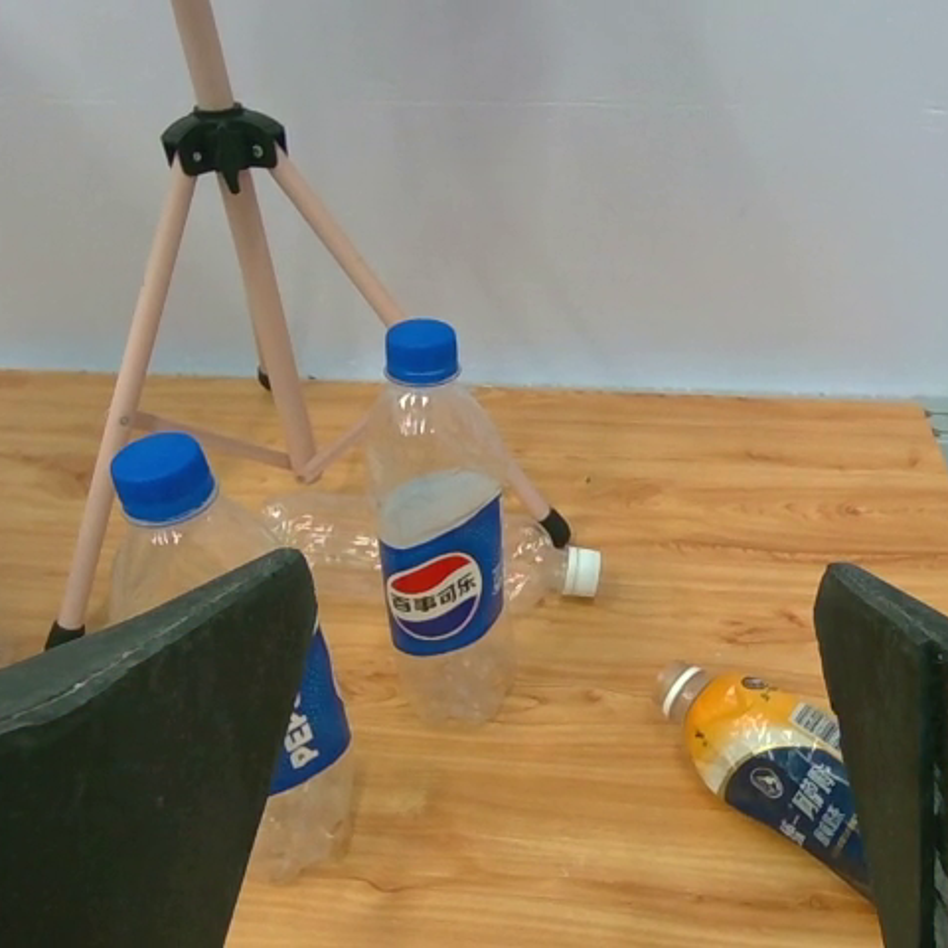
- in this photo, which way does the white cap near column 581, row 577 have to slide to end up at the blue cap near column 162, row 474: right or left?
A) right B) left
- B
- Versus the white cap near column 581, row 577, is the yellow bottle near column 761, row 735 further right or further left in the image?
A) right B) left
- A
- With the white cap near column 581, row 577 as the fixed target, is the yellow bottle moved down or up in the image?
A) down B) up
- B
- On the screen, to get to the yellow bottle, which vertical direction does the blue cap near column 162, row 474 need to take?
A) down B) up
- A
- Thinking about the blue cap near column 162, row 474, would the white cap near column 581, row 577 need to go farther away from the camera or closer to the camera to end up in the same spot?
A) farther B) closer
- B
